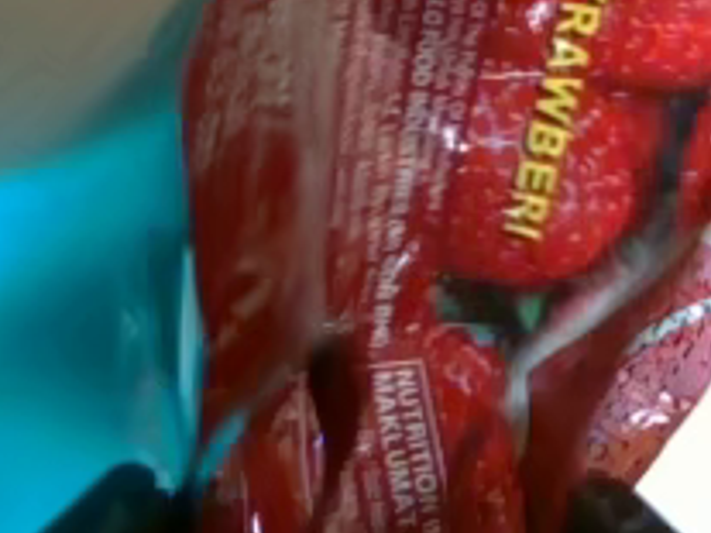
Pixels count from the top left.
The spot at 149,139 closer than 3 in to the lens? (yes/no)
No
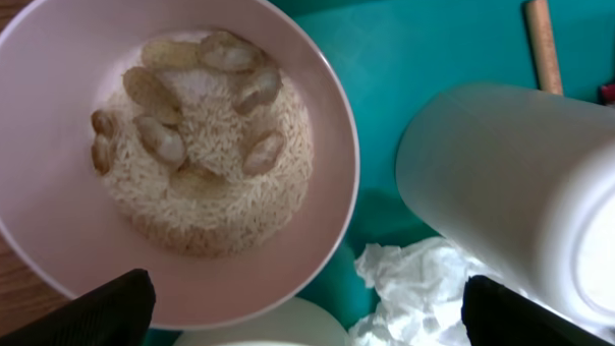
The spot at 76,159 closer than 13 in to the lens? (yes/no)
Yes
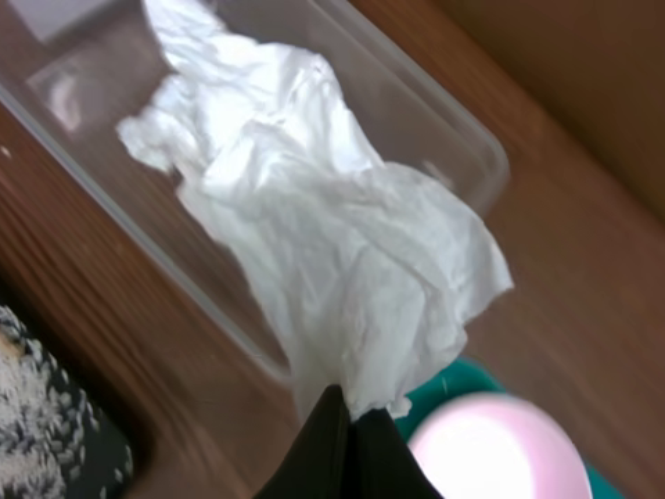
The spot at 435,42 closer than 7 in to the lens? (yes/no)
No
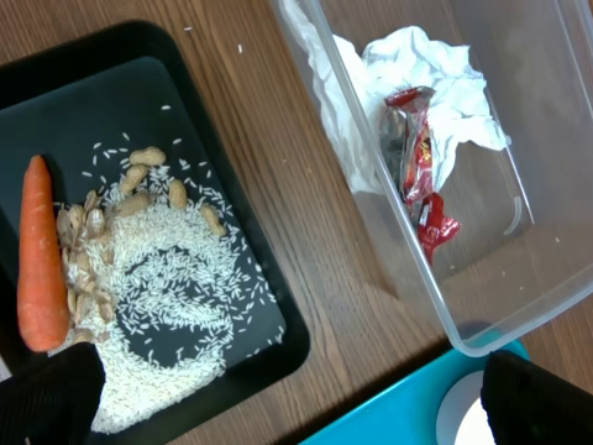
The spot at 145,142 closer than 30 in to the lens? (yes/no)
Yes
